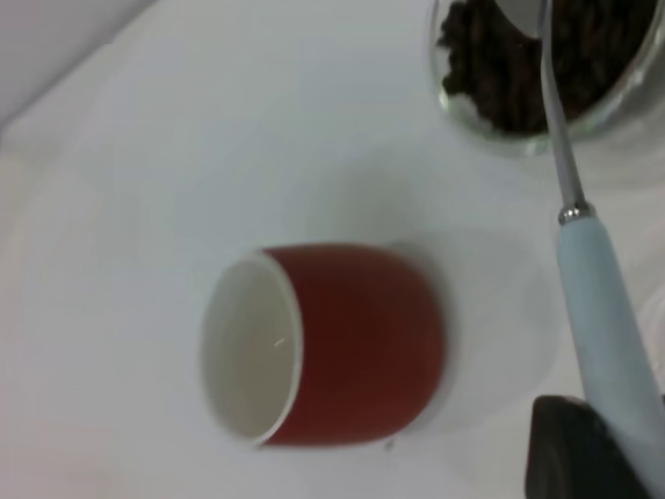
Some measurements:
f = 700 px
1. Estimate the distance from the camera to the beans. Answer in mm.
225
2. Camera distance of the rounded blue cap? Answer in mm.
not in this picture
